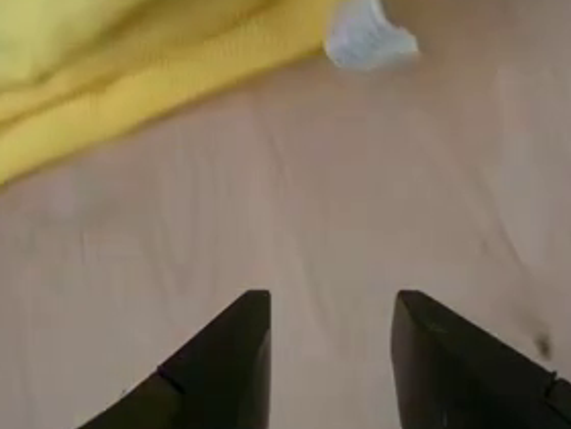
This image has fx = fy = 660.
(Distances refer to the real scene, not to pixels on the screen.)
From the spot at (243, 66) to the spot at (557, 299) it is 0.11 m.
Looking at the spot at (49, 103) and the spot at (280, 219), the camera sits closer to the spot at (280, 219).
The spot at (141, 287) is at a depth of 0.19 m.
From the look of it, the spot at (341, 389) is 0.16 m from the camera.
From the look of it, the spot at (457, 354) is 0.08 m from the camera.
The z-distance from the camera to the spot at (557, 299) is 0.15 m.
